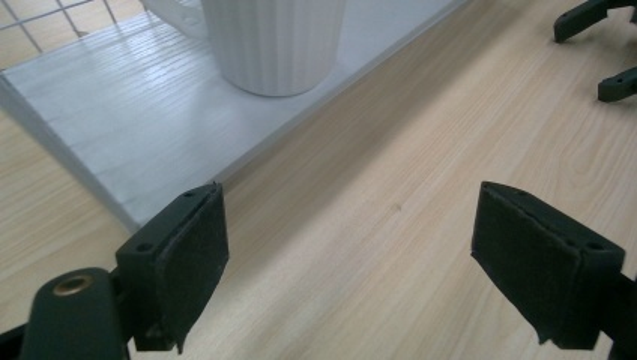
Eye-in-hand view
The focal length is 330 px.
Prompt: Point x=543, y=287 closer than the cup located at x=274, y=41?
[a] Yes
[b] No
Response: a

Prompt: How far does point x=259, y=54 lie from the point of view of this shot?
[a] 38.5 cm
[b] 81.1 cm
[c] 18.3 cm
Response: c

Prompt: Figure out the depth difference between point x=265, y=21 and the closer point x=152, y=276
[a] 17.9 cm
[b] 10.4 cm
Response: b

Prompt: So which is further, point x=520, y=137 or point x=275, y=339?
[a] point x=520, y=137
[b] point x=275, y=339
Response: a

Prompt: Need depth of point x=218, y=107 from the camera.
[a] 9.9 cm
[b] 4.8 cm
[c] 20.3 cm
Response: c

Prompt: How far apart, point to point, are the cup located at x=274, y=41 and point x=259, y=54?
Response: 1.3 cm

